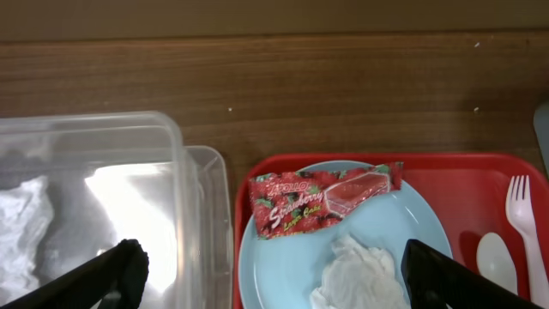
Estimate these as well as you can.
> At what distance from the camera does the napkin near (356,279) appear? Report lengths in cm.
25.0 centimeters
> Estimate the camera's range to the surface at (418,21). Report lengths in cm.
30.0 centimeters
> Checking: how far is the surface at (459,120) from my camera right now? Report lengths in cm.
29.2 centimeters
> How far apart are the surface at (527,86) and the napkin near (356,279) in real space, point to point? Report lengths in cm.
28.3 centimeters
